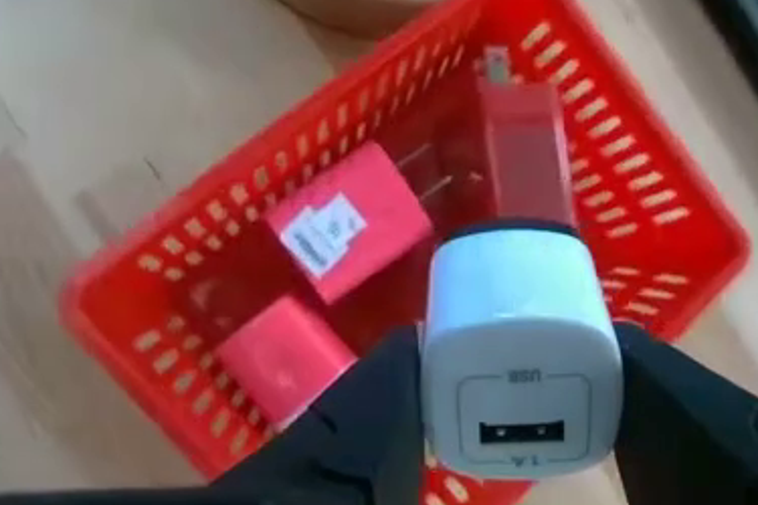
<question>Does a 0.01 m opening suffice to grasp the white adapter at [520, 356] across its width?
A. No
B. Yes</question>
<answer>A</answer>
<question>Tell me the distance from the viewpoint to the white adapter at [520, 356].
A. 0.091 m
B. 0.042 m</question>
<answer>A</answer>
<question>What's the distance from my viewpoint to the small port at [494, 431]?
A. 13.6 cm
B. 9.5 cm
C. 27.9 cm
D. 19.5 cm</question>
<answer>B</answer>
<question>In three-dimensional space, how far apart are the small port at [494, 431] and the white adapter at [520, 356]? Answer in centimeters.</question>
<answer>1.3 cm.</answer>
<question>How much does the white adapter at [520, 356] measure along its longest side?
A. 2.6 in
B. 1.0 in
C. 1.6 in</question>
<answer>C</answer>
